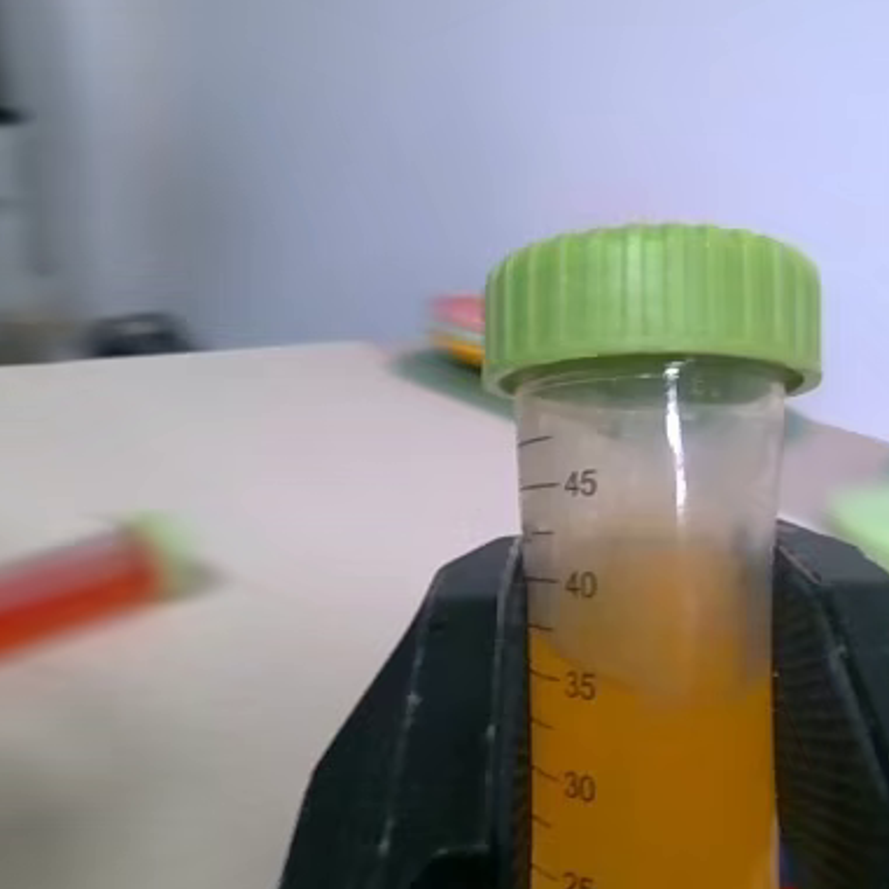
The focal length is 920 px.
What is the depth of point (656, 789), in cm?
8.5
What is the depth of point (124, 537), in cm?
34.5
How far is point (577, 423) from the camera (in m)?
0.086
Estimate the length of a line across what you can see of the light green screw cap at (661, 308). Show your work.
Real span ≈ 3.1 cm
Opposite edges: (486, 308), (817, 308)
Span in pixels = 817 - 486 = 331 px
